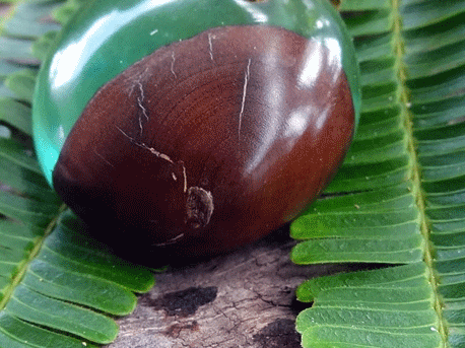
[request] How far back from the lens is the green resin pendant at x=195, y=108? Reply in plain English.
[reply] I'd say 0.118 m.
